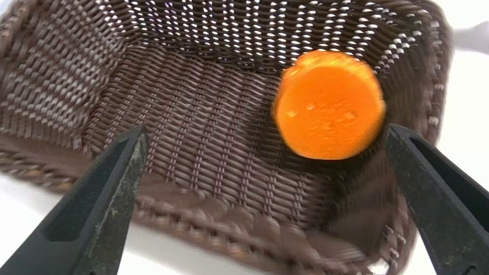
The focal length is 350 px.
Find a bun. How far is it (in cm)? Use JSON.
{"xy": [328, 104], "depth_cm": 24.7}
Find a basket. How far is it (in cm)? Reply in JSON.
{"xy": [197, 30], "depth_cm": 31.7}
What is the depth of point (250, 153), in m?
0.30
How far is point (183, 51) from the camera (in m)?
0.34
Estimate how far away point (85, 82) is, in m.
0.32
